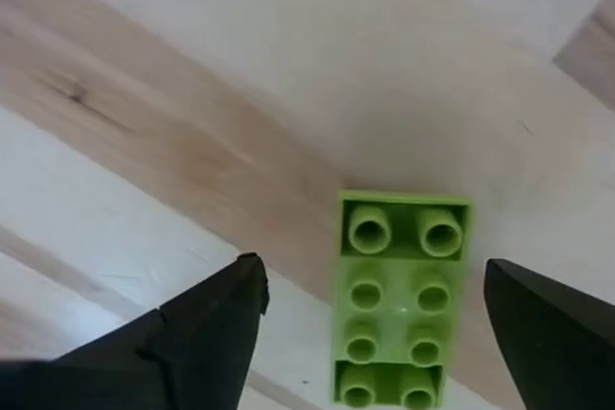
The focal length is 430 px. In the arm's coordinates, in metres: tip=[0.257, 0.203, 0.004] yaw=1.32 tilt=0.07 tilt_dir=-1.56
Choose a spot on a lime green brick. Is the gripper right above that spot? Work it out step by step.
Lime green brick: pixel (400, 297)
Spot straight below the gripper: (376, 274)
Error right in the picture ≈ 0.006 m
Error up in the picture ≈ -0.005 m
Picture right, in the arm's axes = (cos(yaw), sin(yaw)) = (cos(1.32), sin(1.32)) = (0.248, 0.969)
Picture up, in the arm's axes = (-sin(yaw), cos(yaw)) = (-0.969, 0.248)
Move = error right * picture right + error up * picture up = 0.006 * (0.248, 0.969) + (-0.005) * (-0.969, 0.248) = (0.006, 0.005) m
Target = tip + move = (0.257, 0.203) + (0.006, 0.005) = (0.263, 0.208) m
Length of the move = sqrt(0.006^2 + 0.005^2) = 0.008 m
Lined up (within 0.02 m)? 0.008 < 0.02, so yes
